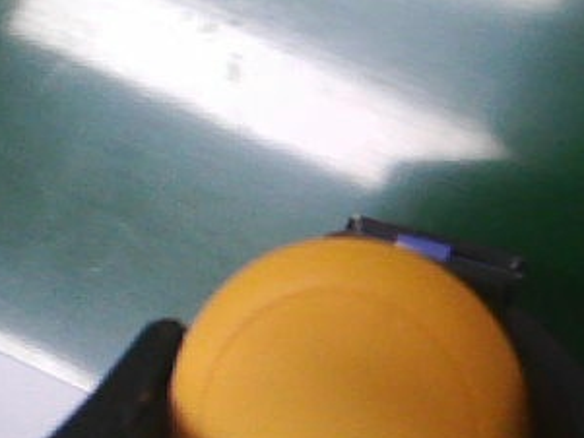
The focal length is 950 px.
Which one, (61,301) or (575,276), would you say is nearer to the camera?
(575,276)

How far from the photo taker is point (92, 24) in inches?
9.50

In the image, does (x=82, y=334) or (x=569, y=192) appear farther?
(x=82, y=334)

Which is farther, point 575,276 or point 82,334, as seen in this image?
point 82,334

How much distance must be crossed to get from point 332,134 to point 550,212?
2.17 inches

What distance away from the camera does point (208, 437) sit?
97 mm

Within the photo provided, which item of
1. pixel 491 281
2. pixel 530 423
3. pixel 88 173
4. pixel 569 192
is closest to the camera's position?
pixel 530 423

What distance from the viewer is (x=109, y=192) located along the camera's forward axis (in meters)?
0.242

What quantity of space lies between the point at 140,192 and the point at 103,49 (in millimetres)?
38

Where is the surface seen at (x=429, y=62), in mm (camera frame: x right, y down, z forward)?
(33, -38, 226)

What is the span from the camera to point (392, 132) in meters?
0.229

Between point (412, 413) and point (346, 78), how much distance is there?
5.76 inches

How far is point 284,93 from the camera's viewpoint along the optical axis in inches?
9.17

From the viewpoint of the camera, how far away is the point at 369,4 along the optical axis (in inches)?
8.96

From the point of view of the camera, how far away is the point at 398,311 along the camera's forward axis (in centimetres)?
9.7

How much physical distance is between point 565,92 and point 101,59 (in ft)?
0.378

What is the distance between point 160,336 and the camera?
110mm

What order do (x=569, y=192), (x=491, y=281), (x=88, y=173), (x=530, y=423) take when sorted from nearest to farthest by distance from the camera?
(x=530, y=423)
(x=491, y=281)
(x=569, y=192)
(x=88, y=173)

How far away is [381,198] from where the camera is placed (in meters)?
0.230

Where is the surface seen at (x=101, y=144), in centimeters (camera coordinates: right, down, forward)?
(-4.8, -1.9, 24.2)

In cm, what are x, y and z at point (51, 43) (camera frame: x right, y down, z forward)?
(-6.1, -4.5, 24.3)

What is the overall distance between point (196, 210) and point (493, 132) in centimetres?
7.6
